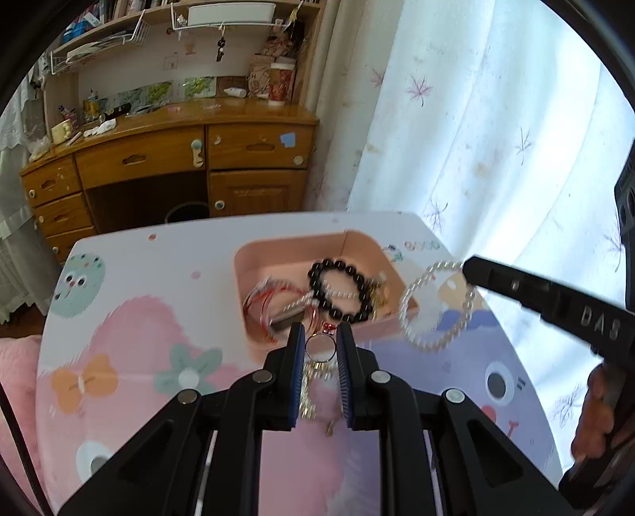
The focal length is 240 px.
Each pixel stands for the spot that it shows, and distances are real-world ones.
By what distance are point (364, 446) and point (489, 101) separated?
469 millimetres

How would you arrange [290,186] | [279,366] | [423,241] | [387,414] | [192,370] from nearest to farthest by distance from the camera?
[387,414] → [279,366] → [192,370] → [423,241] → [290,186]

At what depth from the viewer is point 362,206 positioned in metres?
0.53

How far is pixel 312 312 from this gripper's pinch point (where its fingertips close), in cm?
11.9

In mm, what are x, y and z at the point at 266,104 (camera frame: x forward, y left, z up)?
(756, 189, 618)

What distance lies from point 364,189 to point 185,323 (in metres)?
0.43

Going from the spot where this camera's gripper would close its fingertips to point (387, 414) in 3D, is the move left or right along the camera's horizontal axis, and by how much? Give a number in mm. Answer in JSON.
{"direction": "right", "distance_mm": 21}

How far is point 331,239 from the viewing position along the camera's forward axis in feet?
1.01

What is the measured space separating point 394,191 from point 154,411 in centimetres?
55.7

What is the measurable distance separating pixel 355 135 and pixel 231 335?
516 millimetres

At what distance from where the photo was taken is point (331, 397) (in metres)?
0.21

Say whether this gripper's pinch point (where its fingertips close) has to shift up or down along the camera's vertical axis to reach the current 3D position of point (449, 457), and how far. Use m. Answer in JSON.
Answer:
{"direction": "down", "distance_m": 0.018}

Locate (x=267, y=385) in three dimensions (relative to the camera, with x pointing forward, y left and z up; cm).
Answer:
(7.3, 1.6, -3.8)

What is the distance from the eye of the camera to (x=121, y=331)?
0.20 m

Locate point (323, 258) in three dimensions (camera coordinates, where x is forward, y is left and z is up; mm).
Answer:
(327, -9, 15)

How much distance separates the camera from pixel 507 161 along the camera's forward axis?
0.26 m

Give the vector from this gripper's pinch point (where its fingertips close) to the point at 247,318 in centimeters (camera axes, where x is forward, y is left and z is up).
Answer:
(10.0, 6.7, -1.4)

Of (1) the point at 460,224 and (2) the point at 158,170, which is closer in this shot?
(1) the point at 460,224

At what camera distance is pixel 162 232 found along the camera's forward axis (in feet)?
1.03

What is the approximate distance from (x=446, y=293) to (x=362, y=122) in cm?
41.9

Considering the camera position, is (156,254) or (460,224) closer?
(156,254)

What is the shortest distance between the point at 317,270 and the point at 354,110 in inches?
17.71

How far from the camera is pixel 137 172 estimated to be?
1.901 feet

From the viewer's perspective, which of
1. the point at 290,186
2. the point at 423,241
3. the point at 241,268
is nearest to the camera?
the point at 241,268

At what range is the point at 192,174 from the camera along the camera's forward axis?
2.244 feet

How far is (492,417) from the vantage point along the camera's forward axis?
0.659ft

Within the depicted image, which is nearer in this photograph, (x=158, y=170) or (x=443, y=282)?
(x=443, y=282)
